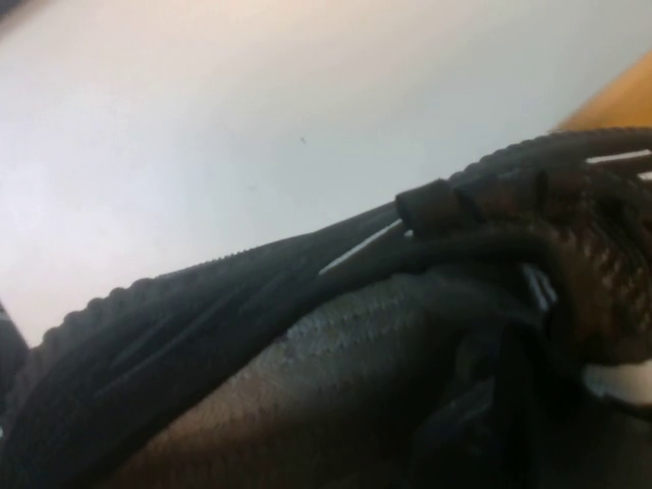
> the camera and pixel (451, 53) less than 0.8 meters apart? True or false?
true
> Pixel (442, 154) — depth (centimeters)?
41.7 centimeters
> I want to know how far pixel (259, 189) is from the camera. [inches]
18.2 inches
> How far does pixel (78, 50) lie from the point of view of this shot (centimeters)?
55.5 centimeters
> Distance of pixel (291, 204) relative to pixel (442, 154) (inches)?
4.5 inches
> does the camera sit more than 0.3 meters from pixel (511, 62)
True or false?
true
